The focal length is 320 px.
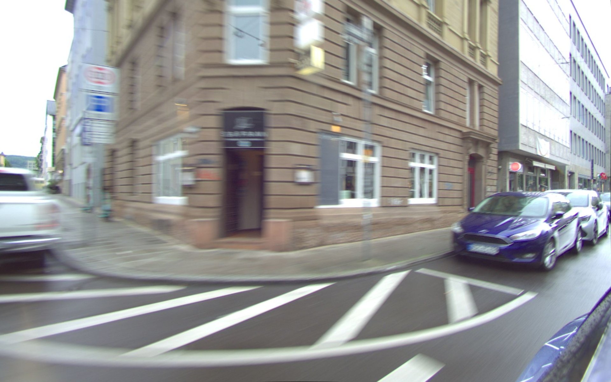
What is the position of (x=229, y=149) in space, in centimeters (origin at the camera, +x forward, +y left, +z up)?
(744, 170, 85)

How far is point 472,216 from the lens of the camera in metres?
6.92

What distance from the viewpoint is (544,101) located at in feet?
65.0

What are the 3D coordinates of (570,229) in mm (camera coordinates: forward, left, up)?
(6672, -5675, -863)

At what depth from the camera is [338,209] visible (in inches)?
315

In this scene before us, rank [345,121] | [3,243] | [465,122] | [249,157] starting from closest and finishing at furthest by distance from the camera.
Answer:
[3,243] < [345,121] < [249,157] < [465,122]

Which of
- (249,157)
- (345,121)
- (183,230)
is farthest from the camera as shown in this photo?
(249,157)

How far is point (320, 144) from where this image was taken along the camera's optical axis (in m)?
7.69

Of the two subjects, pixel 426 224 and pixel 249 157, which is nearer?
pixel 249 157

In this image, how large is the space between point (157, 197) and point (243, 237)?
4.06 m

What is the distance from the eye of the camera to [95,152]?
1820cm

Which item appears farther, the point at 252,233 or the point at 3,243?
the point at 252,233

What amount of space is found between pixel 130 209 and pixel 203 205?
5.81 meters

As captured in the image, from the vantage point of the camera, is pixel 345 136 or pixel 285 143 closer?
pixel 285 143

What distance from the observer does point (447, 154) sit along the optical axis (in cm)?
1189

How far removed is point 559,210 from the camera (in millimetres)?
6378

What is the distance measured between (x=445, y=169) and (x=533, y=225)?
611 centimetres

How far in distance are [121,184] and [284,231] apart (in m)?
9.65

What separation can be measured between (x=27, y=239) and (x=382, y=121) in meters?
8.32

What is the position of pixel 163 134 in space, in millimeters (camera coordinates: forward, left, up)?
(9064, 3965, 1458)

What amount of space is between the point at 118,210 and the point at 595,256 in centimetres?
1535

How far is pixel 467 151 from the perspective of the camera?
42.0 ft

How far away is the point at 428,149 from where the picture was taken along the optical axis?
36.2ft
